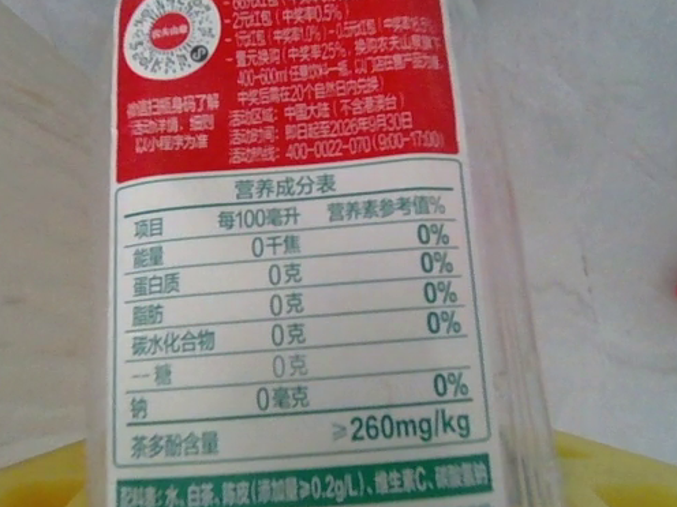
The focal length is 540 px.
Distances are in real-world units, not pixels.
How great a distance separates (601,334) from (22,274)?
0.325 m

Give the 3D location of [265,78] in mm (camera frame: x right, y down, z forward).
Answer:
(-9, -22, 68)

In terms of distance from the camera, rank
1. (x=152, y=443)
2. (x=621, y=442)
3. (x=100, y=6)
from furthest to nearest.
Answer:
(x=100, y=6) → (x=621, y=442) → (x=152, y=443)

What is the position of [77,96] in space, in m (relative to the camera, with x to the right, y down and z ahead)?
(-0.168, -0.102, 0.341)

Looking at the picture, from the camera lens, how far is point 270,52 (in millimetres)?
69

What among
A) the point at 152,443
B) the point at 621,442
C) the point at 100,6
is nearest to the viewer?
the point at 152,443

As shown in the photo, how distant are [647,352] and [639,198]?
0.070m

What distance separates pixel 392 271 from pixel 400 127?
18mm

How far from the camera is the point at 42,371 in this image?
12.20 inches

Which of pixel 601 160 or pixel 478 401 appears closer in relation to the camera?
pixel 478 401

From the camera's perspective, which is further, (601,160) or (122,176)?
(601,160)

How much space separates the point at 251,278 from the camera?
0.209 feet

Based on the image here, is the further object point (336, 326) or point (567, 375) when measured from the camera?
point (567, 375)

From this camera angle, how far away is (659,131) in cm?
24.9

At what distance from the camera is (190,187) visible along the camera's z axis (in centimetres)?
6.5

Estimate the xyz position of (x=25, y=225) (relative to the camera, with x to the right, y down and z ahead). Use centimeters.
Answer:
(-19.7, -1.8, 33.2)

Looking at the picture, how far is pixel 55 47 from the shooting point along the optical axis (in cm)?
35.3

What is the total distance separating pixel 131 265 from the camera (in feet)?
0.210

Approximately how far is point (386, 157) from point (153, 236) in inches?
1.18

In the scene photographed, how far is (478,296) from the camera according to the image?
0.065 metres

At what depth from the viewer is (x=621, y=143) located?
0.253 meters

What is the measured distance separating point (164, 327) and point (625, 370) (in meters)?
0.231

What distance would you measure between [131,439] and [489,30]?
278mm
